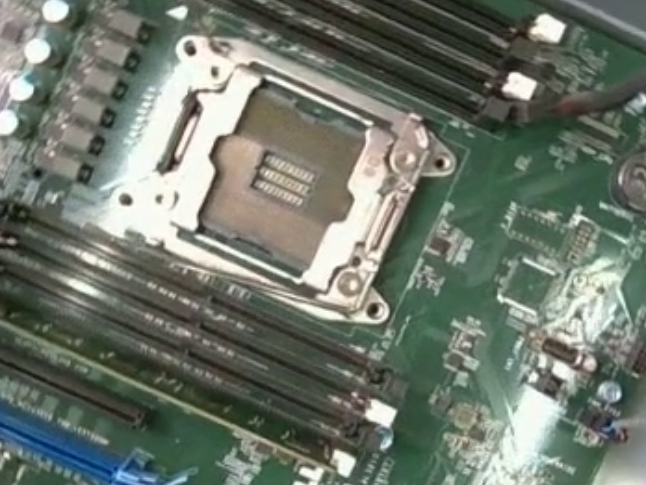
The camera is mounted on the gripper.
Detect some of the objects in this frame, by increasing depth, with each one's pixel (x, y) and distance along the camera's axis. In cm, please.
1. cylindrical capacitor: [51, 47], 24.5 cm
2. cylindrical capacitor: [34, 86], 24.6 cm
3. black PCIe slot: [370, 374], 25.3 cm
4. black RAM slot: [192, 320], 25.3 cm
5. black PCIe slot: [134, 287], 25.4 cm

